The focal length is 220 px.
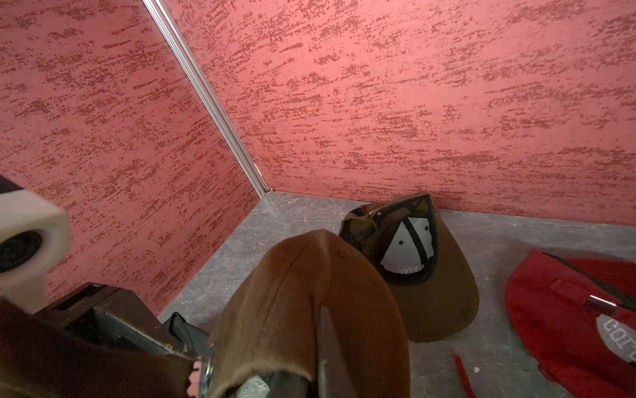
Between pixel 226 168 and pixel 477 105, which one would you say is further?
pixel 226 168

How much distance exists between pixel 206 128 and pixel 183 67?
0.163 m

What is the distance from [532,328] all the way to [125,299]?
1.414 feet

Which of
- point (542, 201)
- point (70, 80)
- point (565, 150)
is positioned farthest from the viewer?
point (70, 80)

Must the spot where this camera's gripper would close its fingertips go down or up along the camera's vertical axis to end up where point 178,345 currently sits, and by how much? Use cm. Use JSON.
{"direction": "down", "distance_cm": 3.5}

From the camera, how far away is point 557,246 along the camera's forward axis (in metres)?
0.369

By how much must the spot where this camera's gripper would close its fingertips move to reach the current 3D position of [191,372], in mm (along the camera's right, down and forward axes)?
(-75, 50, 40)

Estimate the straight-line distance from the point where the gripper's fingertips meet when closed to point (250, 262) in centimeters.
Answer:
55.1

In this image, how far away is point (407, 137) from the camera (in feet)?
1.476

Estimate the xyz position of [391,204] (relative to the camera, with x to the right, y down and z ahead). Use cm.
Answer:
(13.1, 1.5, 37.8)

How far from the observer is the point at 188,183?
0.681 m

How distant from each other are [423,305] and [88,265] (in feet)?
2.350

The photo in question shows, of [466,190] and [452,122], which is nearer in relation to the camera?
[452,122]

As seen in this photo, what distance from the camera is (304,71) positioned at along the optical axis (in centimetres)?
47.9

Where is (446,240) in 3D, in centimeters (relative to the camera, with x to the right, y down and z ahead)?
(19.9, 6.4, 33.5)

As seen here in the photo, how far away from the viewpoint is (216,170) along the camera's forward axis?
74.7 cm

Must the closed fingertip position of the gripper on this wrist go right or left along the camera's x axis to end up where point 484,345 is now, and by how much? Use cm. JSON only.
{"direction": "right", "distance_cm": 23.9}

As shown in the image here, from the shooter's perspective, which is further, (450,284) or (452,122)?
(452,122)

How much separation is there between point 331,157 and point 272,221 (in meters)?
0.270

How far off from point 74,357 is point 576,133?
0.564 m

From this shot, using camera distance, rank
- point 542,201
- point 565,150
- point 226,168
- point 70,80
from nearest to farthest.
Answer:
1. point 565,150
2. point 542,201
3. point 70,80
4. point 226,168

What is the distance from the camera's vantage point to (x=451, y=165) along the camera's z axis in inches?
17.31

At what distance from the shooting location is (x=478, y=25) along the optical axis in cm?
29.7

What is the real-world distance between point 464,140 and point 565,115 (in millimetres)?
121

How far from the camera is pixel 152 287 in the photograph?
62.6 cm

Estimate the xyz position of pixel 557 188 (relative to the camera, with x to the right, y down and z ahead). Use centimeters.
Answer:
(40.6, -0.9, 37.1)

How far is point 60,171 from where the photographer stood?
1.545 feet
